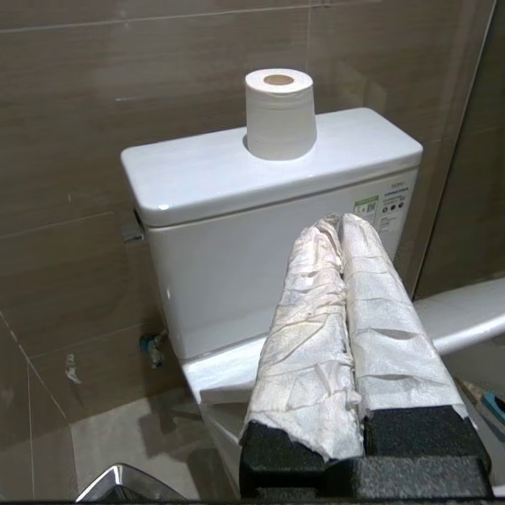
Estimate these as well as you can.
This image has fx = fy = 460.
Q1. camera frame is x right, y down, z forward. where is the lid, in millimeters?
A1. (-119, -103, 586)

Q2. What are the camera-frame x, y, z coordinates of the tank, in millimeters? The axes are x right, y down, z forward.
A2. (-82, -70, 576)

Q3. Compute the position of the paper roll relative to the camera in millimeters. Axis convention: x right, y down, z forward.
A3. (-15, -166, 618)

